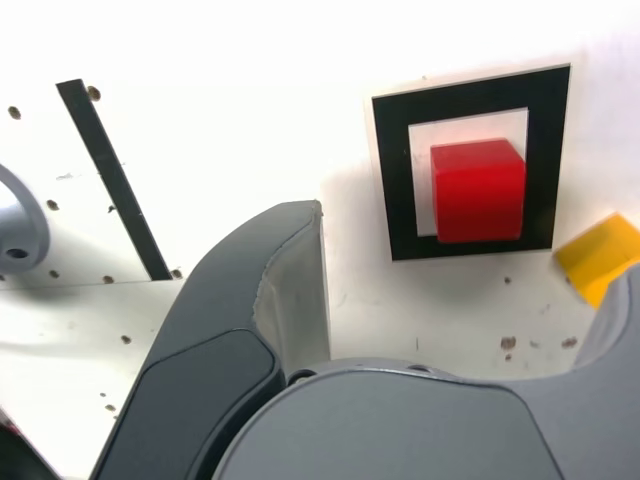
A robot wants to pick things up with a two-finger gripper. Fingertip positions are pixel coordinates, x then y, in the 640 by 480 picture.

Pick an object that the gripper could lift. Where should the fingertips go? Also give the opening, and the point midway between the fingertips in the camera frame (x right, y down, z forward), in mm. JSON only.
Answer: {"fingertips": [[411, 188], [530, 176]], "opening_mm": 63, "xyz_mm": [84, -32, 215]}

